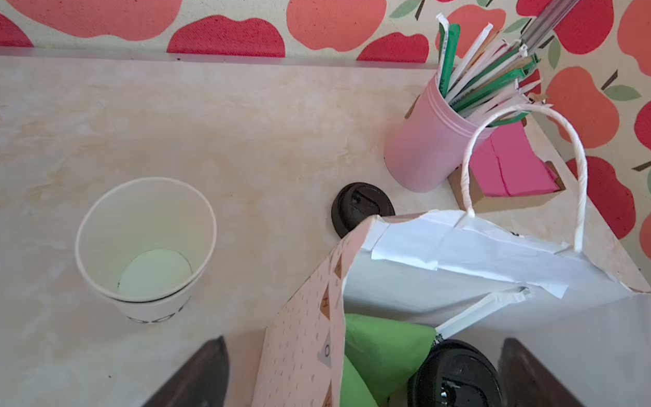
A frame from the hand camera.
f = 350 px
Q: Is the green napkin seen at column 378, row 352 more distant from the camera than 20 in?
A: No.
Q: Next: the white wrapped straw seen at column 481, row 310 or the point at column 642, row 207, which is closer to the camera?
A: The white wrapped straw seen at column 481, row 310.
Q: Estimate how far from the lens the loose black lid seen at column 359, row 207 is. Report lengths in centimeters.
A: 46.4 cm.
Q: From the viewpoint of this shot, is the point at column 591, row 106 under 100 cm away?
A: Yes.
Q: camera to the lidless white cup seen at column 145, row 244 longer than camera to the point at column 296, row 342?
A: Yes.
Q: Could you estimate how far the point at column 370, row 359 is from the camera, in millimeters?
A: 283 mm.
